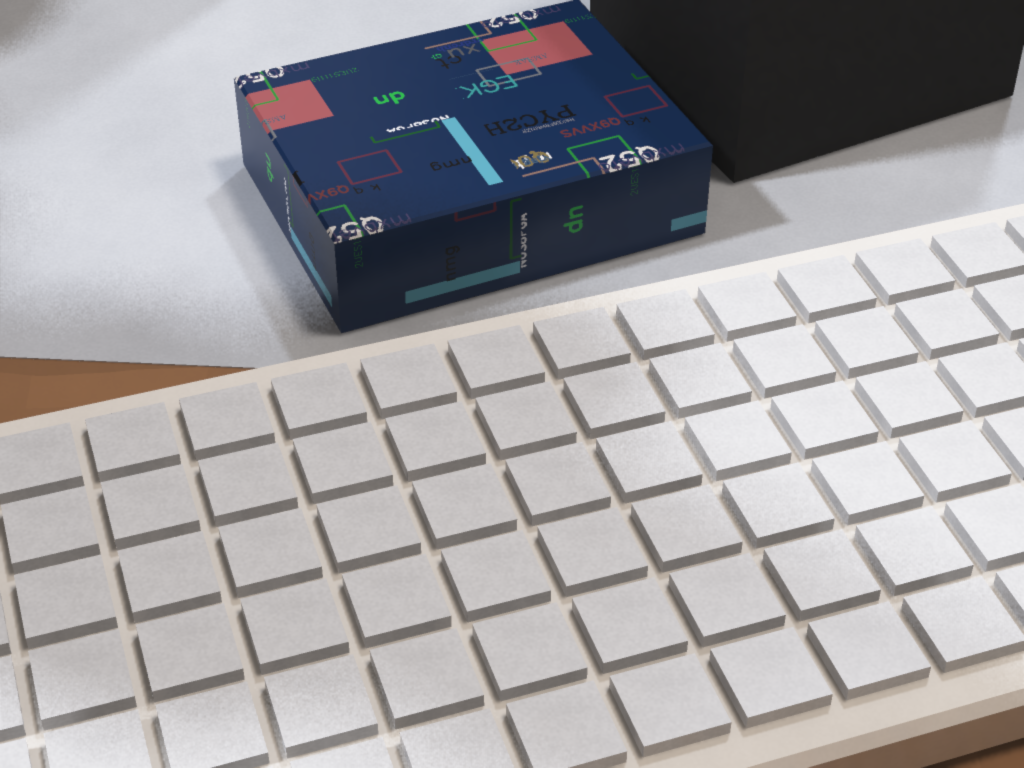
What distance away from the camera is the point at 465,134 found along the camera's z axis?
0.430 meters

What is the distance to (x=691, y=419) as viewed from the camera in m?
0.372

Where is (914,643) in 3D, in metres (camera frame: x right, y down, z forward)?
(0.071, 0.046, 0.329)

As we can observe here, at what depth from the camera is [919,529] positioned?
35.0cm

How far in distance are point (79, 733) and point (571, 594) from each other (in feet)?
0.297

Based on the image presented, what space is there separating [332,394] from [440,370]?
23 millimetres

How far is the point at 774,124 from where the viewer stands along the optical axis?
1.492 feet

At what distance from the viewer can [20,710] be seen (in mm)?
317

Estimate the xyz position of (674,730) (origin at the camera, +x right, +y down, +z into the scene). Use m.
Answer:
(0.027, 0.059, 0.314)

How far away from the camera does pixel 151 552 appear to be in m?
0.345

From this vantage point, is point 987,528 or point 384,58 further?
point 384,58

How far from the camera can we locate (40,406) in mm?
400

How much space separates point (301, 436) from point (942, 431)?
12.8 cm

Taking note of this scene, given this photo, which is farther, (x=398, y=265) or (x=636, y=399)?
(x=398, y=265)

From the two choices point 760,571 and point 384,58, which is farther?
point 384,58

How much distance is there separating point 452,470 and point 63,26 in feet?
0.729

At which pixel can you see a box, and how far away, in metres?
[469,161], 0.422 metres

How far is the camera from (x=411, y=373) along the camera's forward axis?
38.2 centimetres
